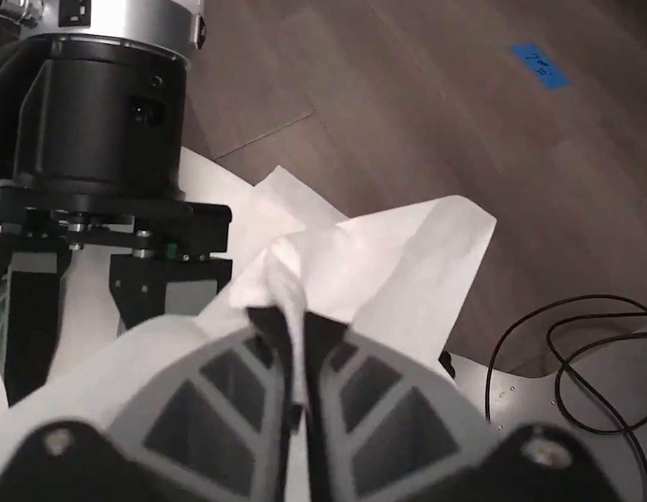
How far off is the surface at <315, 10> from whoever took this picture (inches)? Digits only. 56.9
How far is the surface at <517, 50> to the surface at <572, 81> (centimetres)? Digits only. 14.1
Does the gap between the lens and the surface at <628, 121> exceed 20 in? Yes.
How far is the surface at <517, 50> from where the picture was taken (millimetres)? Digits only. 1258
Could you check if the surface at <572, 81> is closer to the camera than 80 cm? No.
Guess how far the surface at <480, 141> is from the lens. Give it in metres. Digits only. 1.170
